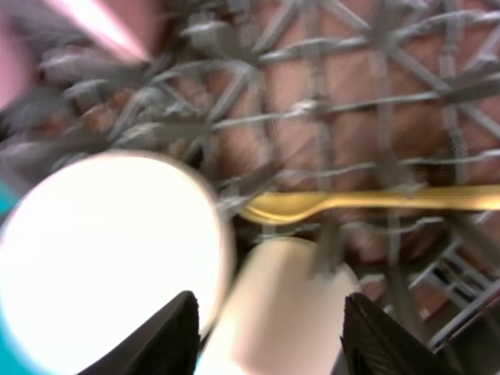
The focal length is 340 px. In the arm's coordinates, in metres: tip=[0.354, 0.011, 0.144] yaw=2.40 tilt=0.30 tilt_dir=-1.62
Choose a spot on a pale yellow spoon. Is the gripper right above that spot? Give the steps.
Pale yellow spoon: at (276, 208)
Spot straight below the gripper: (309, 203)
Offset right in the picture: about -0.020 m
Offset up in the picture: about -0.003 m
Picture right, in the arm's axes = (cos(yaw), sin(yaw)) = (cos(2.40), sin(2.40)) = (-0.737, 0.675)
Picture up, in the arm's axes = (-sin(yaw), cos(yaw)) = (-0.675, -0.737)
Move = offset right * picture right + offset up * picture up = -0.020 * (-0.737, 0.675) + (-0.003) * (-0.675, -0.737) = (0.017, -0.011) m
New position = tip + move = (0.354, 0.011) + (0.017, -0.011) = (0.371, 0.000) m
Distance to move = sqrt(0.017^2 + (-0.011)^2) = 0.02025 m
Lined up (within 0.02 m)? 0.02025 >= 0.02, so no
